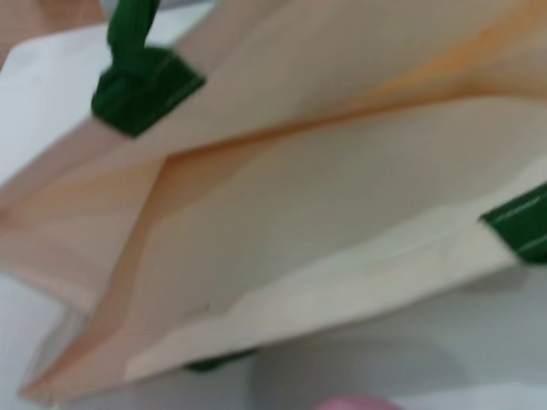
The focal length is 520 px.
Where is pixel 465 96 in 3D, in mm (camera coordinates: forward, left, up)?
(353, -126, 74)

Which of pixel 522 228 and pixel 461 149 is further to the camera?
pixel 461 149

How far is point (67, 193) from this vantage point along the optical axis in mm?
237

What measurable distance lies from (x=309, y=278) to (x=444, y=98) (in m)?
0.185

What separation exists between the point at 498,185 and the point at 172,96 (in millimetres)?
175

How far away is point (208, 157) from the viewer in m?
0.345

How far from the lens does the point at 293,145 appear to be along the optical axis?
0.340m

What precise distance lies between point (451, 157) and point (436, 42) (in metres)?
0.075

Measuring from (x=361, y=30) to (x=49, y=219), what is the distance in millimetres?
181

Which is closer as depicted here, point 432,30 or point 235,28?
point 235,28

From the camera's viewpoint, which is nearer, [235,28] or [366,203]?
[235,28]

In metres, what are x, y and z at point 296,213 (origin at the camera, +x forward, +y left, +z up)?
(0.289, -0.009, -0.004)

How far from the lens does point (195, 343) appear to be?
0.228 metres

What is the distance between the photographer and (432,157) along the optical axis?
0.305 meters

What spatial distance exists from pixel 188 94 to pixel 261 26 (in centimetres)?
4.3

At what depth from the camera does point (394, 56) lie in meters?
0.323

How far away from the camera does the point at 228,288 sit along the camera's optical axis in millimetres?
253

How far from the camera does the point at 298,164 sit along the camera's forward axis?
324mm

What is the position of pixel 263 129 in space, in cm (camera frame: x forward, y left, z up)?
(33.3, 1.0, 5.0)

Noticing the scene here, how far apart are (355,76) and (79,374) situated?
0.749 feet

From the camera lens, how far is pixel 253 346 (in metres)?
0.218
